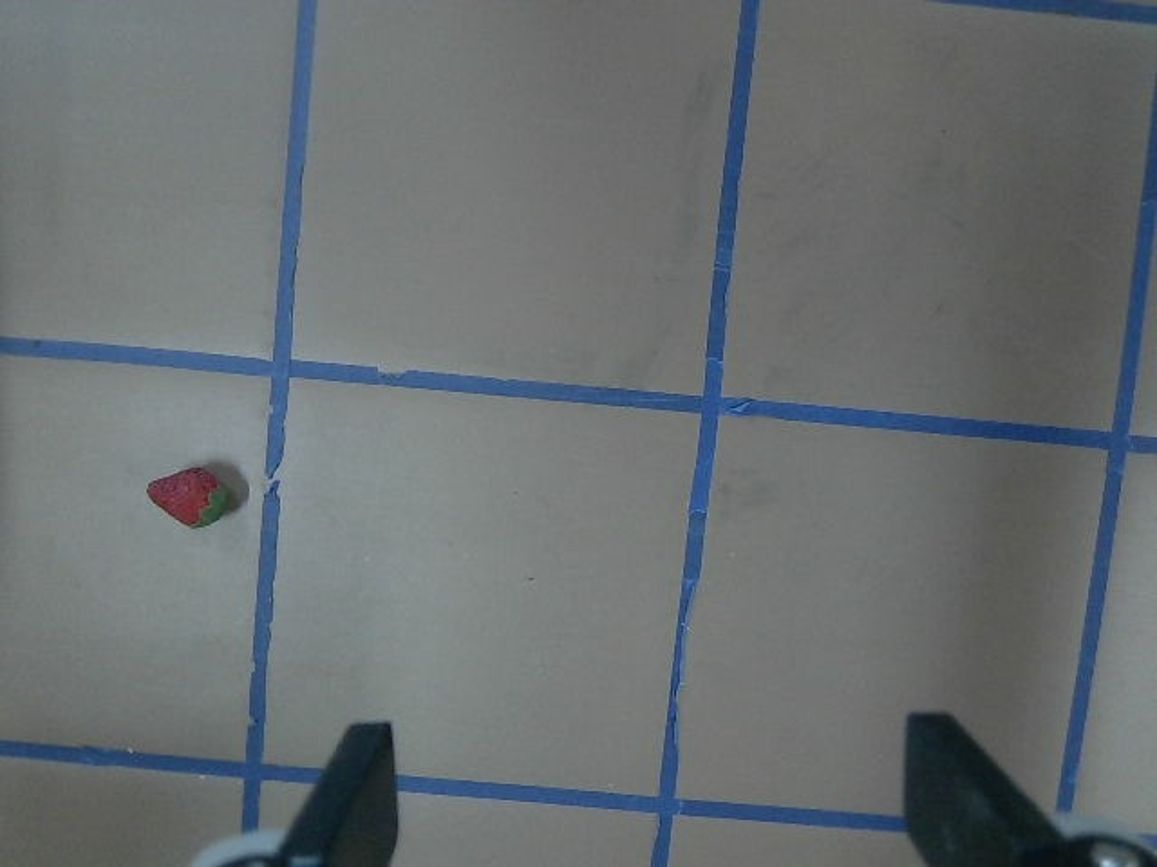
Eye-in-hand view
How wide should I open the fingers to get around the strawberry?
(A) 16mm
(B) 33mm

(B) 33mm

